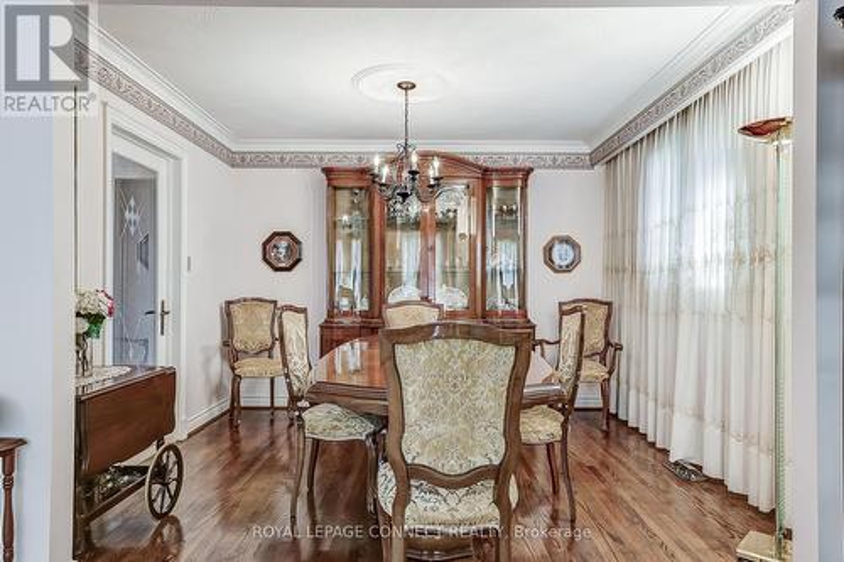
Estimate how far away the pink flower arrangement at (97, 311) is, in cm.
226.8
